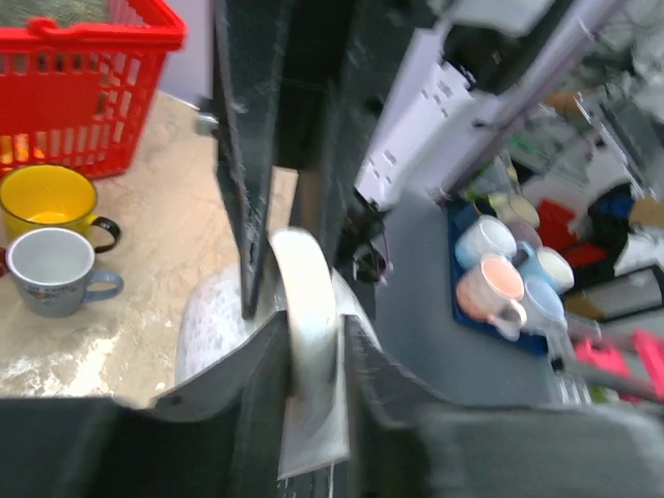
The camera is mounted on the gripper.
Less than 100 cm from the camera: is that where pixel (563, 232) is?
A. Yes B. No
Answer: B
Estimate the camera's range to pixel (557, 400).
A. 71.9 cm B. 41.3 cm
Answer: A
Tell me how far into the scene pixel (127, 86) sits, measured from the camera.
A. 112.2 cm B. 46.4 cm C. 29.8 cm D. 72.2 cm
Answer: B
Is pixel (610, 309) nearer than 130 cm to the camera or not?
A. No B. Yes
Answer: A
If I'm looking through this camera, how far away is pixel (472, 320)?
A. 72.9 cm B. 35.5 cm
Answer: A
what is distance of pixel (273, 324) to the camera
A. 12.4 cm B. 7.6 cm C. 2.8 cm D. 4.6 cm
Answer: A
How far do you reckon pixel (271, 88) is from pixel (127, 86)?
A. 29.1 cm B. 63.3 cm C. 42.9 cm D. 93.3 cm
Answer: C
